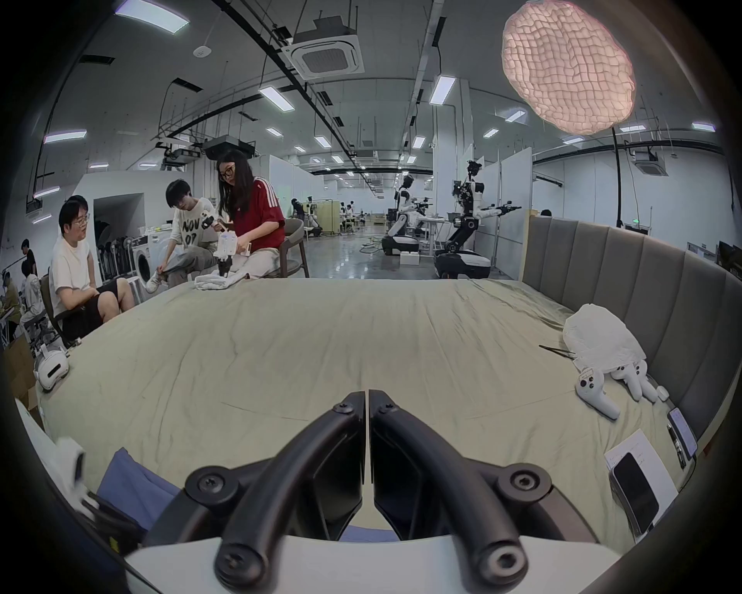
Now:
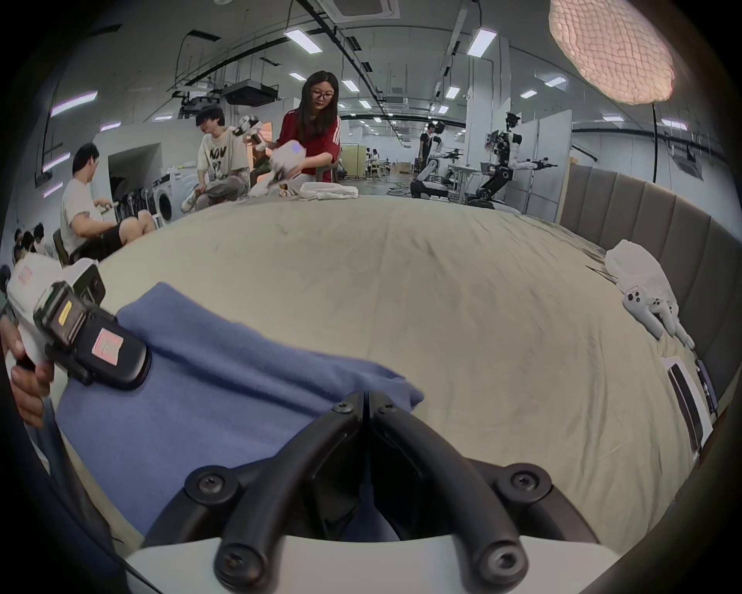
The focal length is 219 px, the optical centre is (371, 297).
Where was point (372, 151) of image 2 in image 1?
[346, 205]
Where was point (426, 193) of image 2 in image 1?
[398, 249]
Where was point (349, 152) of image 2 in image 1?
[323, 208]
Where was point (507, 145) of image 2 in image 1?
[471, 195]
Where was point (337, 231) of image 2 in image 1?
[280, 350]
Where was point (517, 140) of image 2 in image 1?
[480, 189]
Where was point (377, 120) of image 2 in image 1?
[350, 173]
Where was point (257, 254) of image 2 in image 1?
[211, 383]
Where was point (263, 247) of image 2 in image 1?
[216, 373]
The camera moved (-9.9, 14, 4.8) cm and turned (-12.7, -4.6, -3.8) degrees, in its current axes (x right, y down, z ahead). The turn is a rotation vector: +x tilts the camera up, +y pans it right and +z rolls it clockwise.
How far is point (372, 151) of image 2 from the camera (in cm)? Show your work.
In image 1: (346, 205)
Lens distortion: too large to triangulate
Depth by eye ≈ 586.7 cm
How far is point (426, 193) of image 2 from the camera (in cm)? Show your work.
In image 1: (398, 249)
Lens distortion: too large to triangulate
Depth by eye ≈ 348.0 cm
